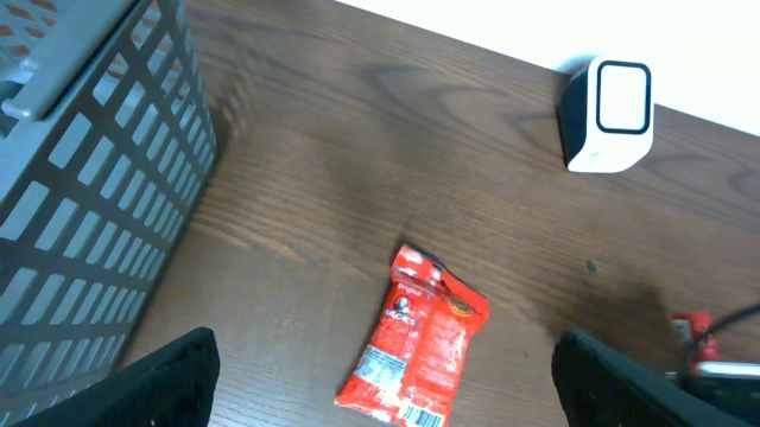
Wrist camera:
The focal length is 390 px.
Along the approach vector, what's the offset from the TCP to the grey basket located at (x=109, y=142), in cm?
12.6 cm.

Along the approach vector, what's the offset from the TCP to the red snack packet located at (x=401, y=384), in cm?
18.2 cm.

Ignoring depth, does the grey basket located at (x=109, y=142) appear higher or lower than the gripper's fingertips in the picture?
Higher.

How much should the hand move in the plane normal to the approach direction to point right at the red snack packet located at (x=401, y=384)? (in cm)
Right: 1.8 cm, down: 23.0 cm.

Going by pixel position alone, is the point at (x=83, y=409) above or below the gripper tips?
Below.

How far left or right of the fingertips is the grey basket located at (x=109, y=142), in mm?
Left: 144 mm.

